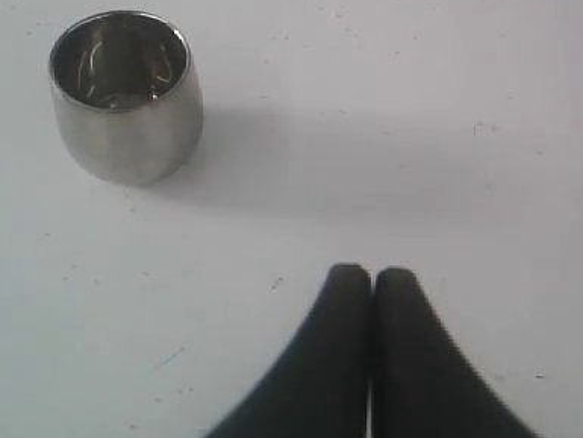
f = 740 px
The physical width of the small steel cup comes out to 3 inches.
